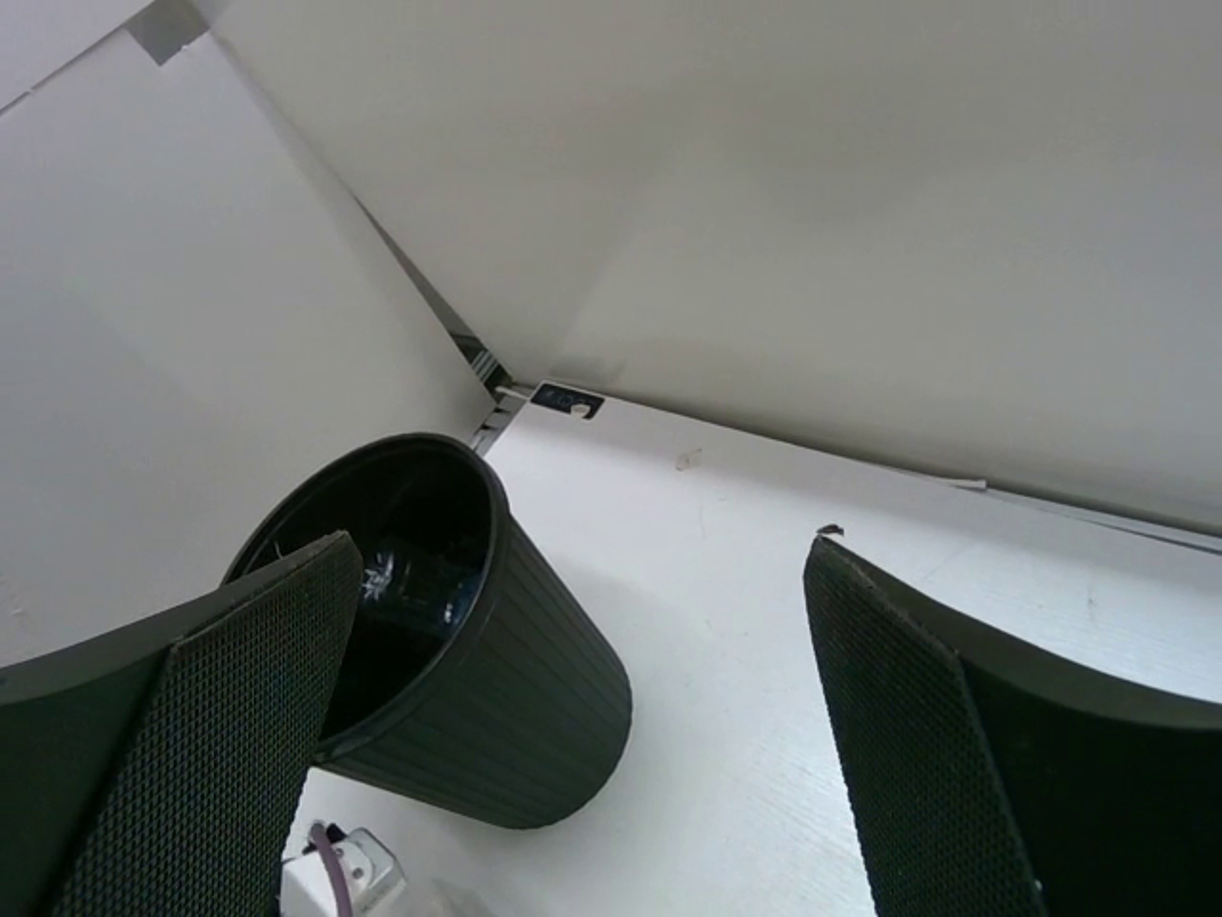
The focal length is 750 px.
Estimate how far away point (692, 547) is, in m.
0.72
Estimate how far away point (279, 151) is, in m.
0.74
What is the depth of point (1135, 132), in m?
0.35
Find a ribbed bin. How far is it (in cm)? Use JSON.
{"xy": [485, 711], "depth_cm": 46.6}
